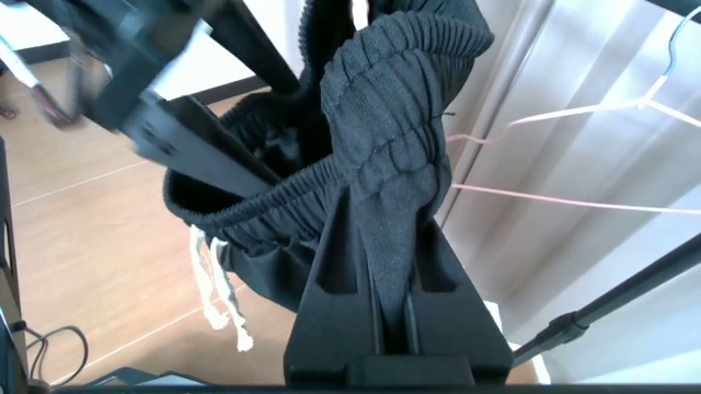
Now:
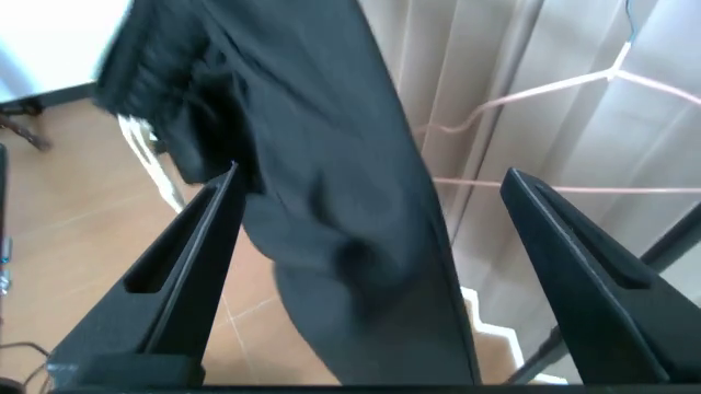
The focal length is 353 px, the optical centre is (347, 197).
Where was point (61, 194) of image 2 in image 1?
[33, 166]
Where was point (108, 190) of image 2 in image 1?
[85, 164]
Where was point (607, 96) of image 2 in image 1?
[603, 100]
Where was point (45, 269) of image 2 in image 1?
[20, 246]
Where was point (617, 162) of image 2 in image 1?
[605, 162]
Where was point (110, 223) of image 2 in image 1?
[88, 199]
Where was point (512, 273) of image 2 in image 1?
[494, 257]
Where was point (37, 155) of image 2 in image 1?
[3, 122]
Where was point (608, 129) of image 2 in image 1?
[600, 131]
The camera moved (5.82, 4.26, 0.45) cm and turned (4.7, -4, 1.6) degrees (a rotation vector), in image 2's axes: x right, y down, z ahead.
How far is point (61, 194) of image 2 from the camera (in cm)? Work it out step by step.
Match in image 1: (33, 166)
Lens distortion: too large to triangulate
Depth by eye: about 162.9 cm
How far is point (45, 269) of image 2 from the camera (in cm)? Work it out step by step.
Match in image 1: (20, 246)
Lens distortion: too large to triangulate
Depth by eye: about 135.4 cm
